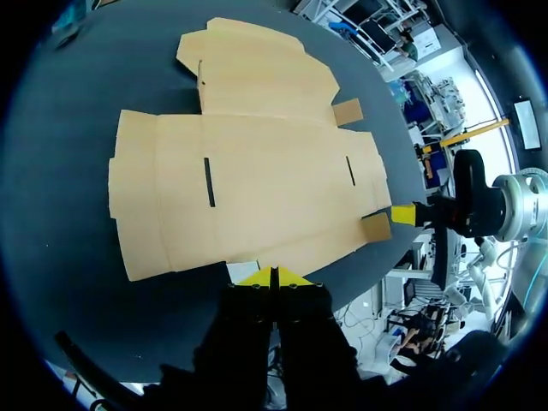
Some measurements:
What's the spatial distance between the point at (267,121) and the point at (293,57)?
A) 279 millimeters
B) 164 millimeters
B
If I'm looking through this camera, how far away is the point at (399,97)?
A) 2477 millimeters
B) 3678 millimeters
C) 5460 millimeters
D) 1669 millimeters
A
Report the depth value at the point at (267,121).
A) 113 millimeters
B) 186 millimeters
B
Which of these is closer to the viewer: the point at (316,96) or the point at (265,124)?
A) the point at (265,124)
B) the point at (316,96)
A
Please tell me the depth of the point at (218,301) as seen from the camera.
A) 134 millimeters
B) 291 millimeters
A
Is the point at (122,188) less than 200 millimeters out from the lens?
A) No
B) Yes
B
Let me know whether the point at (293,57) is farther from the camera than 520 millimeters.
A) Yes
B) No
B
